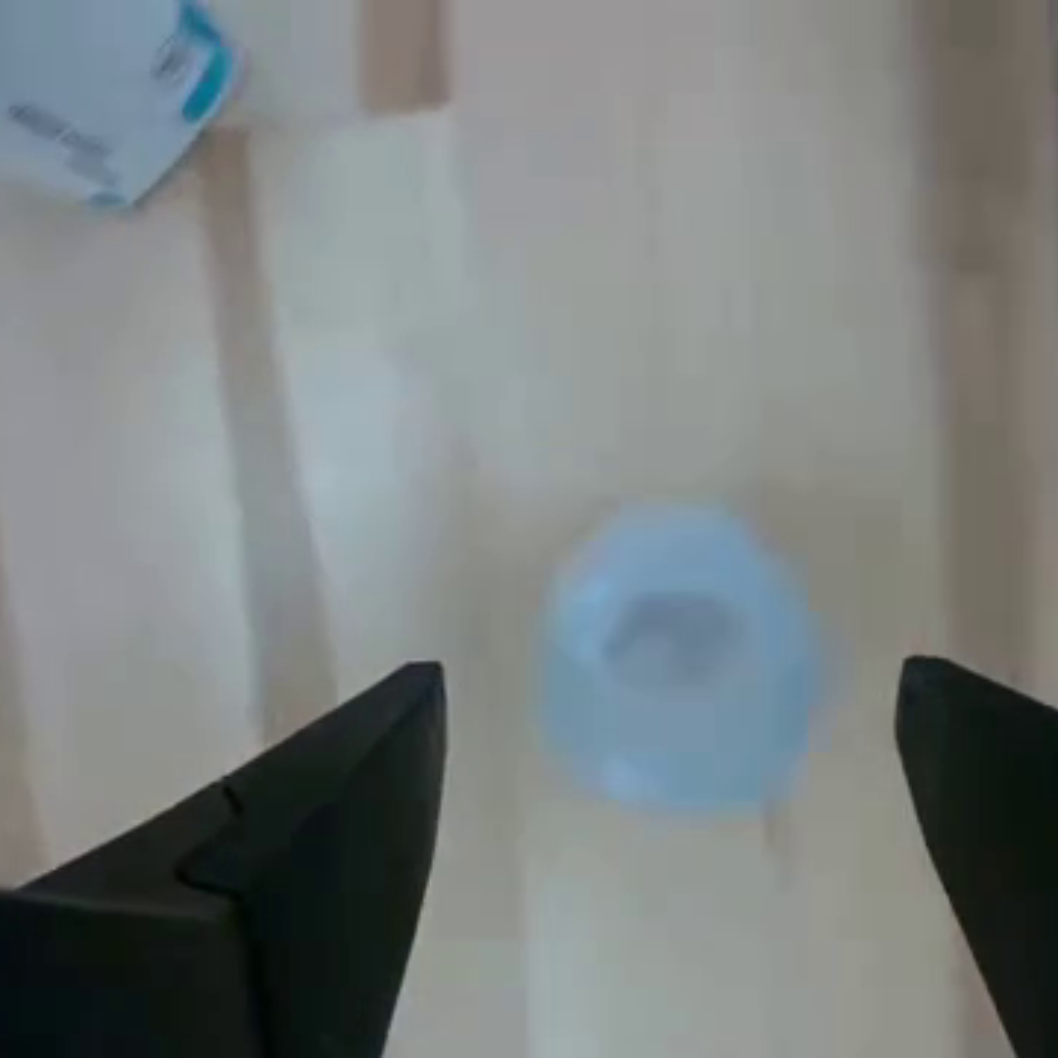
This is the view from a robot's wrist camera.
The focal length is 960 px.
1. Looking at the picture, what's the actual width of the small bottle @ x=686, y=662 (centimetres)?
4.8 centimetres
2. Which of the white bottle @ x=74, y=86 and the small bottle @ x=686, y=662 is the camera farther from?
the small bottle
